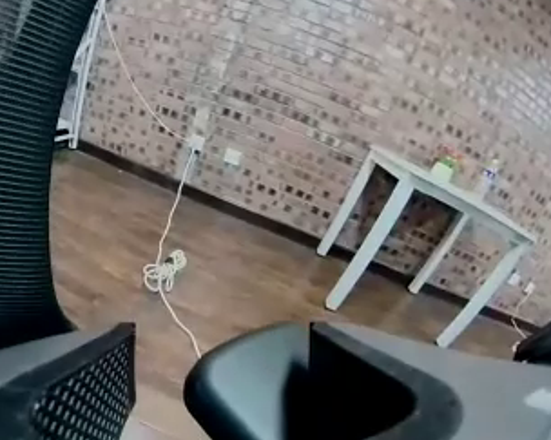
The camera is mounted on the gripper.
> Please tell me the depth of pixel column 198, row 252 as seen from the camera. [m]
1.248 metres
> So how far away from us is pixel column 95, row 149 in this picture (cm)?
157.8 centimetres
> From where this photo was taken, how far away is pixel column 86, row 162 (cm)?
149.6 centimetres
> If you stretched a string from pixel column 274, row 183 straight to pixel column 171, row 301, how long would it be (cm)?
95.9 centimetres
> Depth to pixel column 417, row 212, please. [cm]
167.3 centimetres
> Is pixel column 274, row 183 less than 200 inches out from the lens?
yes
